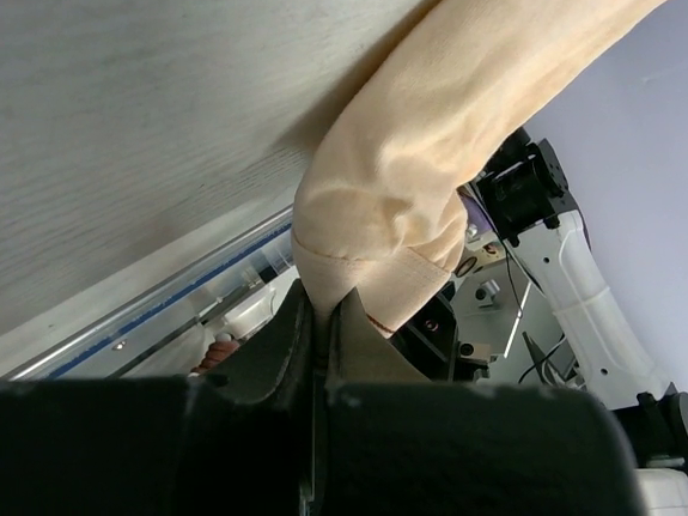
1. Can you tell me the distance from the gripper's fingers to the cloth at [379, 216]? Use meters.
0.036 meters
